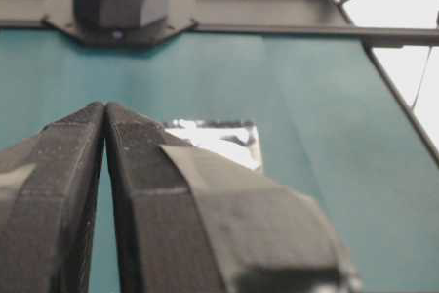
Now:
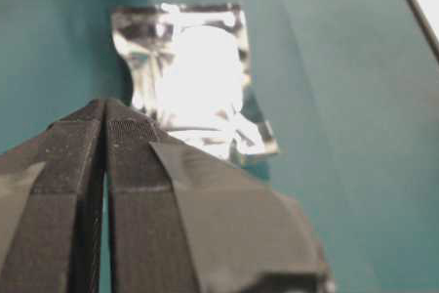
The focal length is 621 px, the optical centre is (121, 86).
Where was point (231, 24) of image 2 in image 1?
[245, 139]
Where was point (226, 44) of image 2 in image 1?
[241, 156]
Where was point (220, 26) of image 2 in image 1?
[235, 141]
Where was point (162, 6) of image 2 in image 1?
[180, 122]
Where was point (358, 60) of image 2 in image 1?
[365, 171]
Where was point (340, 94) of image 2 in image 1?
[350, 201]
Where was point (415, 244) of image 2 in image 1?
out of view
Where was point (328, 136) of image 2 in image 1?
[339, 239]
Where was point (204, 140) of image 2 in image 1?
hidden
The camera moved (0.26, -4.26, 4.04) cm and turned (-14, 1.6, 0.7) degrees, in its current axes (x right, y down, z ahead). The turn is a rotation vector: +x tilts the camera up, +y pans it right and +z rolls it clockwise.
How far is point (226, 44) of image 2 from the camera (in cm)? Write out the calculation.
Match in image 1: (241, 156)
Lens distortion: small
Without the rotation = (241, 156) rotated by (14, -1.6, -0.7) degrees = (223, 2)
Disparity in y = 2 - 44 = -42 px
Pixels from centre = 2 - 86 = -84 px
Depth = (focal length · move down - pixels from centre · move ahead) / disparity = (621 · (-4.26) - (-84) · 4.04) / (-42) = (-2645.46 - (-339.36)) / (-42) = -2306.1 / (-42) = 54.9 cm
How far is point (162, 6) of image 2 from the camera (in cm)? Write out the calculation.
Match in image 1: (180, 122)
Lens distortion: small
Without the rotation = (180, 122) rotated by (14, -1.6, -0.7) degrees = (163, -32)
Disparity in y = -32 - 6 = -38 px
Pixels from centre = -32 - 86 = -118 px
Depth = (focal length · move down - pixels from centre · move ahead) / disparity = (621 · (-4.26) - (-118) · 4.04) / (-38) = (-2645.46 - (-476.72)) / (-38) = -2168.74 / (-38) = 57.1 cm
